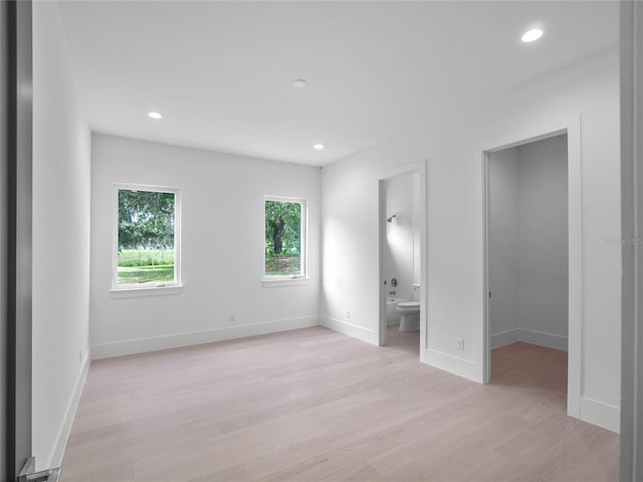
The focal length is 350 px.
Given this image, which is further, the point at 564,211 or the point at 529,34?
the point at 564,211

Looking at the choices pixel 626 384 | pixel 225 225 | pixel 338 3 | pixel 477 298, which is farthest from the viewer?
pixel 225 225

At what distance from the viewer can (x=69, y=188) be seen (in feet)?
8.48

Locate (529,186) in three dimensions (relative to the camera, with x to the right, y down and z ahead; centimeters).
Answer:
(283, -74, 471)

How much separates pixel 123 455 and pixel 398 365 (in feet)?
8.92

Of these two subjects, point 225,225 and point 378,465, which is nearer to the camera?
point 378,465

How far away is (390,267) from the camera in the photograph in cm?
627

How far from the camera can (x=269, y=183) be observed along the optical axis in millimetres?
5535

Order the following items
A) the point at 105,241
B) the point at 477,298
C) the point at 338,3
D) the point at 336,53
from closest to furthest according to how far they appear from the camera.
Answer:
the point at 338,3 < the point at 336,53 < the point at 477,298 < the point at 105,241

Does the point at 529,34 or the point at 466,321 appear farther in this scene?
the point at 466,321

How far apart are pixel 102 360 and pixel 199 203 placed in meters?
2.28

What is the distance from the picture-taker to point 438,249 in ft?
12.5

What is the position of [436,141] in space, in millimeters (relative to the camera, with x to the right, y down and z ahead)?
(1274, -1108, 3848)

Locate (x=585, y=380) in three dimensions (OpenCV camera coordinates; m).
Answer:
(2.00, 1.06, 2.63)

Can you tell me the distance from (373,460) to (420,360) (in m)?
1.99

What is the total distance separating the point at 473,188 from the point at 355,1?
2112mm

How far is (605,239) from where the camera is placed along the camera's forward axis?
2529mm

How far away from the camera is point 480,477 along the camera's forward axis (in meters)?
2.01

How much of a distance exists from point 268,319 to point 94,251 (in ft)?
8.34

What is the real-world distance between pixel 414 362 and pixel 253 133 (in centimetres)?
334

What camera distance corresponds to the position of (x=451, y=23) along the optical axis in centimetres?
222

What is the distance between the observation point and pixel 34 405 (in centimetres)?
159

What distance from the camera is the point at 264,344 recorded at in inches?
188
